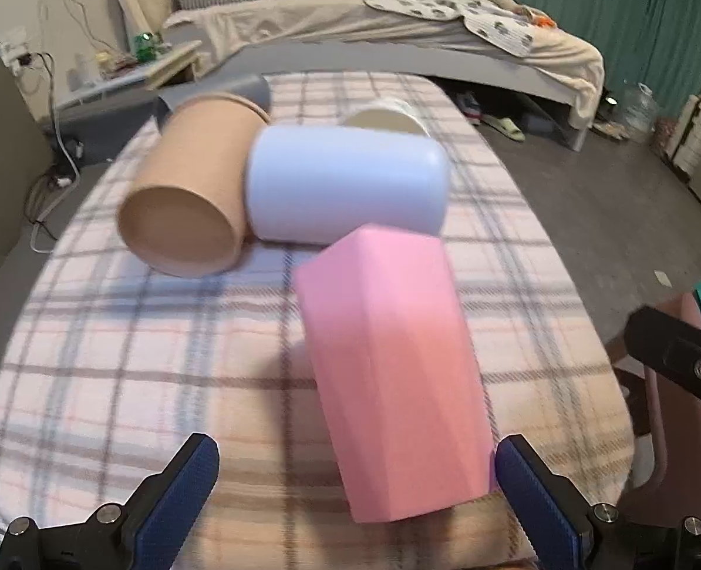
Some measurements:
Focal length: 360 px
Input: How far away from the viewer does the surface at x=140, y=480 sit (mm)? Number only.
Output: 125
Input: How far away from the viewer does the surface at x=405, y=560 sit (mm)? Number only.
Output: 110
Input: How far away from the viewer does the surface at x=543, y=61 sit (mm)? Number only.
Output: 1208
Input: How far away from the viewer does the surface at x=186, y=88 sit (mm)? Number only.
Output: 276
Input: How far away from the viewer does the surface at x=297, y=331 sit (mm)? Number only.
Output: 182
